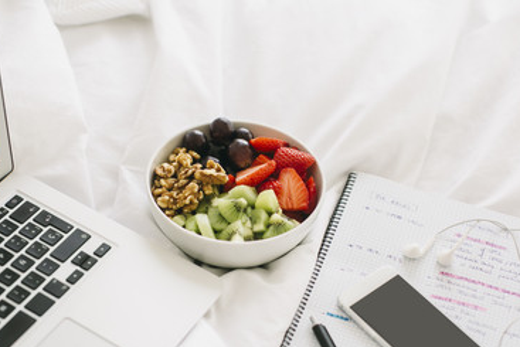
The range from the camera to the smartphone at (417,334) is 28.9 in.
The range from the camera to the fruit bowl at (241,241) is 28.8 in.
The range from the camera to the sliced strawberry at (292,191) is 30.0 in.
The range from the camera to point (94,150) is 33.4 in.
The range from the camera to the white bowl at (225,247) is 28.6 in.
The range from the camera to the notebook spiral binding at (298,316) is 29.7 in.
